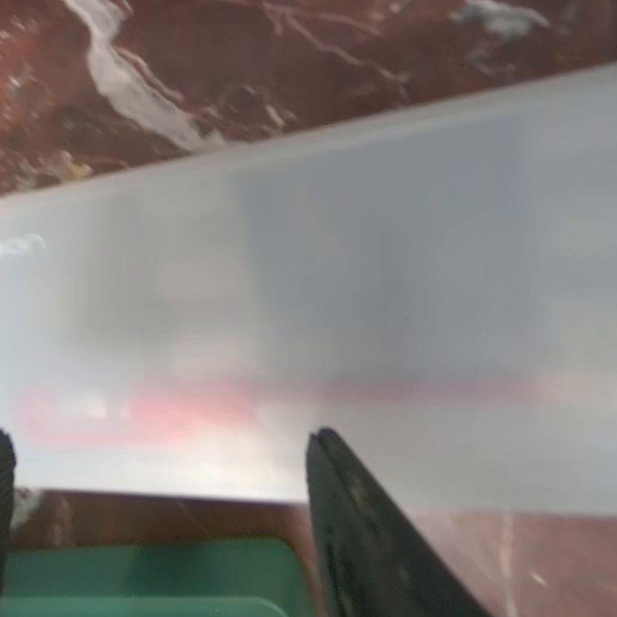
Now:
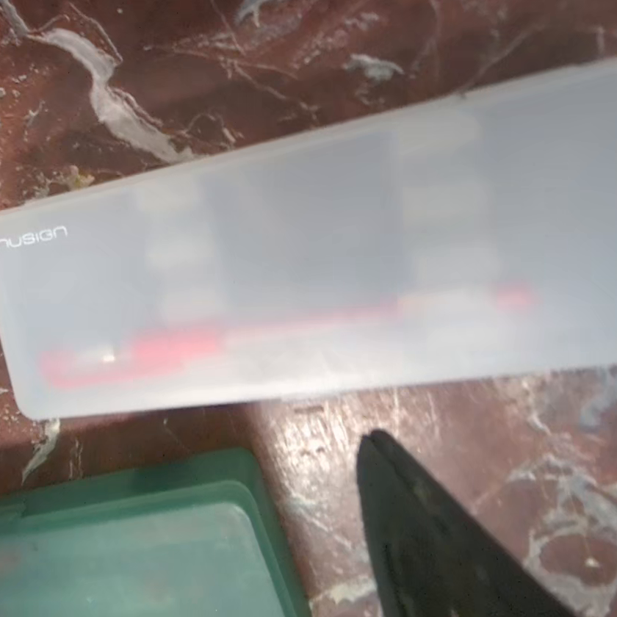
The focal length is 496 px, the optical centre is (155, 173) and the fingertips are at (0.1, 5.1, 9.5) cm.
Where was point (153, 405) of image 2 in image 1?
[157, 488]
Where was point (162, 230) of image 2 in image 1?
[173, 244]
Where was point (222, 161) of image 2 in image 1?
[263, 152]
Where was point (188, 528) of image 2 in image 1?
out of view
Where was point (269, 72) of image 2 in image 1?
[337, 25]
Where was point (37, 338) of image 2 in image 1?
[8, 380]
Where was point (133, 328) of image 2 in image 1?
[132, 379]
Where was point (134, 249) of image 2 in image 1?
[133, 269]
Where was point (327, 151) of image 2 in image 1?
[421, 139]
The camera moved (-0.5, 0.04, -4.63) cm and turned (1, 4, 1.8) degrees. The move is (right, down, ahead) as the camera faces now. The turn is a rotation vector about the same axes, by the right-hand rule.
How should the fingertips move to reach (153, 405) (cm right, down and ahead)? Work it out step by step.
In image 1: (157, 488)
Lens distortion: small
Corrected for the turn = (157, 488) rotated by (-1, -4, -1.8) degrees = (132, 501)
Disparity in y = 501 - 405 = 96 px
Pixels from centre = 501 - 173 = 328 px
Depth = (focal length * move down - pixels from centre * move ahead) / disparity = (496 * 0.04 - 328 * (-4.63)) / 96 = (19.84 - (-1518.64)) / 96 = 1538.48 / 96 = 16.0 cm
Right of the camera ~ -0.1 cm
Down from the camera ~ 7.0 cm
From the fingertips = (right, down, depth) - fingertips = (-0.1, 7.0, 16.0) - (0.1, 5.1, 9.5) = (-0.2, 1.9, 6.5) cm
Would closing now pinch that exact spot? no
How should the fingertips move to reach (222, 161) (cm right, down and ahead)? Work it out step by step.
In image 1: (263, 152)
Lens distortion: small
Corrected for the turn = (263, 152) rotated by (-1, -4, -1.8) degrees = (227, 158)
Disparity in x = 227 - 222 = 5 px, too small to triangulate
Depth ~ 14.9 cm
Right of the camera = (x - centre x) * depth / focal length = (222 - 155) * 14.9 / 496 = 2.0 cm
Down from the camera = (y - centre y) * depth / focal length = (161 - 173) * 14.9 / 496 = -0.4 cm
From the fingertips = (right, down, depth) - fingertips = (2.0, -0.4, 14.9) - (0.1, 5.1, 9.5) = (1.9, -5.5, 5.4) cm
Would closing now pinch that exact spot? no
